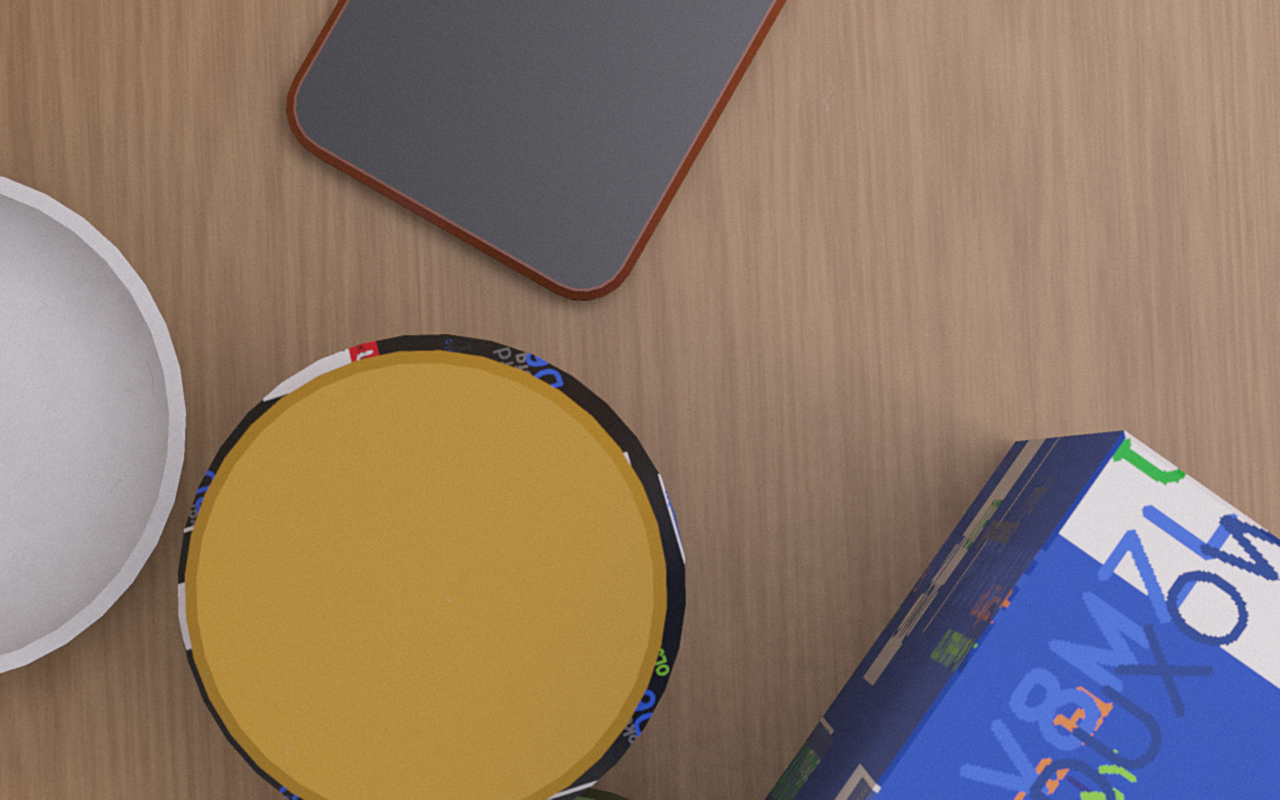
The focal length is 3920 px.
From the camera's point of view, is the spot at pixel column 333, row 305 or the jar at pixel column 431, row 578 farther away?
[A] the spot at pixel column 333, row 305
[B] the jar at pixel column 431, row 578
A
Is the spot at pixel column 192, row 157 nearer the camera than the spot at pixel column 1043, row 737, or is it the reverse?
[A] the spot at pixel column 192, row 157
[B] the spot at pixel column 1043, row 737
B
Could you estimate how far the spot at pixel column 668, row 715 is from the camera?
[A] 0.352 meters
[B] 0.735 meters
B
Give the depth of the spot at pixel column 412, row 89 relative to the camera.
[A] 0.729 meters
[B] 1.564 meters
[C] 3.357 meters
A
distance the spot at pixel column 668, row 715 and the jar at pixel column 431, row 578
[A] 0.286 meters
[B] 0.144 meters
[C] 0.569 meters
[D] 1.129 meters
B
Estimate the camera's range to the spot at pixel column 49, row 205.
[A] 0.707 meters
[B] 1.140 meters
A
